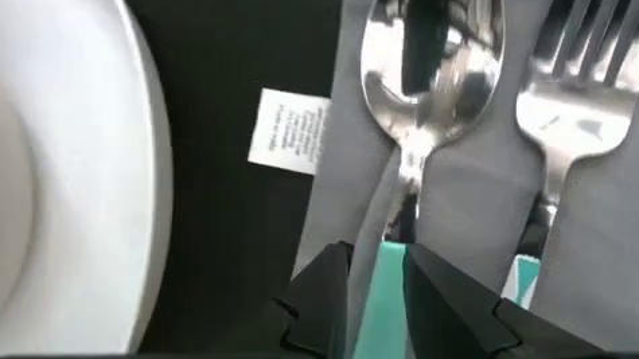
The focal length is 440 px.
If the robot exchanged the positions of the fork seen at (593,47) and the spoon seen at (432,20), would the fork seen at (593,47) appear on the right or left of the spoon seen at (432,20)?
left
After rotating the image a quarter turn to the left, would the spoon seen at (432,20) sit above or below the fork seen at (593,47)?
below
